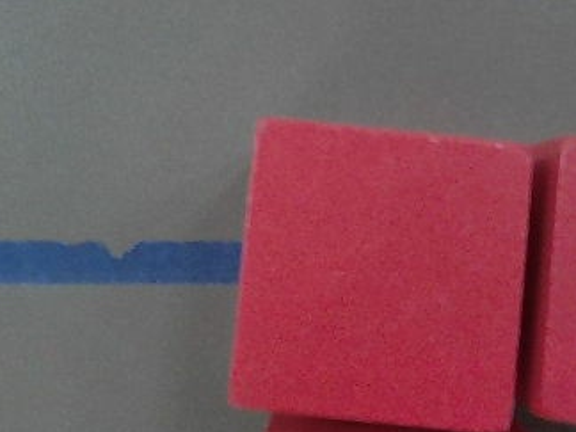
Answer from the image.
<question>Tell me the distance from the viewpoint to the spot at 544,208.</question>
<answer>149mm</answer>
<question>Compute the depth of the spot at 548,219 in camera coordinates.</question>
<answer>146mm</answer>
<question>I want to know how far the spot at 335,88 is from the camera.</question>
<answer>195mm</answer>
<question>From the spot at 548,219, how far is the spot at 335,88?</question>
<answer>68mm</answer>
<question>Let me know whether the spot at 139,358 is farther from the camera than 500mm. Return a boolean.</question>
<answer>False</answer>
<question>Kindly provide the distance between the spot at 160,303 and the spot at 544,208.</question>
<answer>93mm</answer>
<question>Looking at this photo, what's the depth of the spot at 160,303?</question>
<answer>196mm</answer>
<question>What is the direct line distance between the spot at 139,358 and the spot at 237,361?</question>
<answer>58mm</answer>
